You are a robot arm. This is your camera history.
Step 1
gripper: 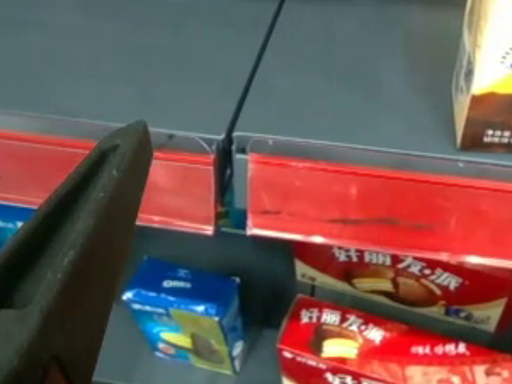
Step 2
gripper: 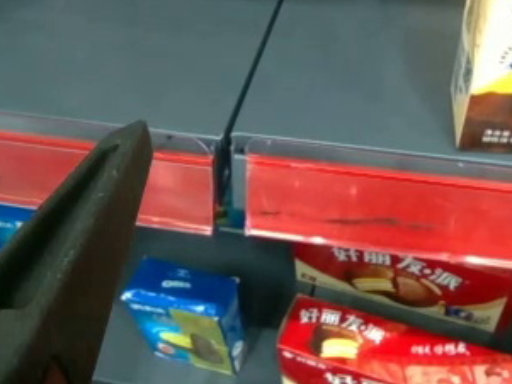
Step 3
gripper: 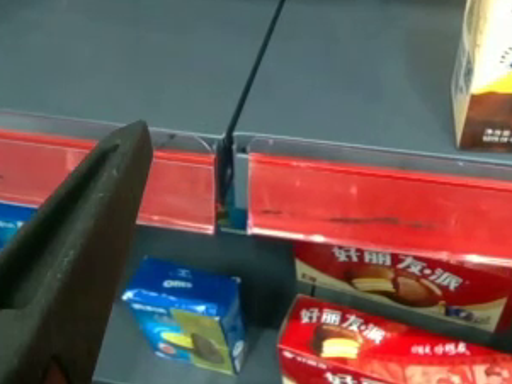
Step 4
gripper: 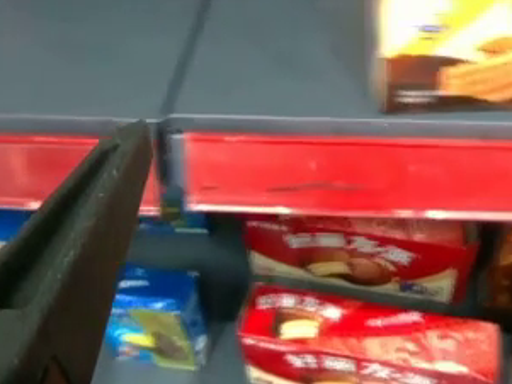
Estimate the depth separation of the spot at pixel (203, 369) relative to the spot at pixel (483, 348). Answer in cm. Around 13.7 centimeters
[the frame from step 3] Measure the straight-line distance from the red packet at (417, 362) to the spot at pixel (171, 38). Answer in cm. Around 36.0 centimeters
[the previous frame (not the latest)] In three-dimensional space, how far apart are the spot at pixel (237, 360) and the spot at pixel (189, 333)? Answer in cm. Around 6.7 centimeters
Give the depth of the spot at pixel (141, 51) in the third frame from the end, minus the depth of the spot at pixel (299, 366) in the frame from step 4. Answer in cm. -24.1 centimeters
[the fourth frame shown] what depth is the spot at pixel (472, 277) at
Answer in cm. Around 64.8 centimeters
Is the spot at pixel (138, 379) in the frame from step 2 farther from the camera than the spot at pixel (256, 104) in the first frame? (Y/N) Y
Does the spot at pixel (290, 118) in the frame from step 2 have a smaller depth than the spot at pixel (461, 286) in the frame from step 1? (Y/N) Y
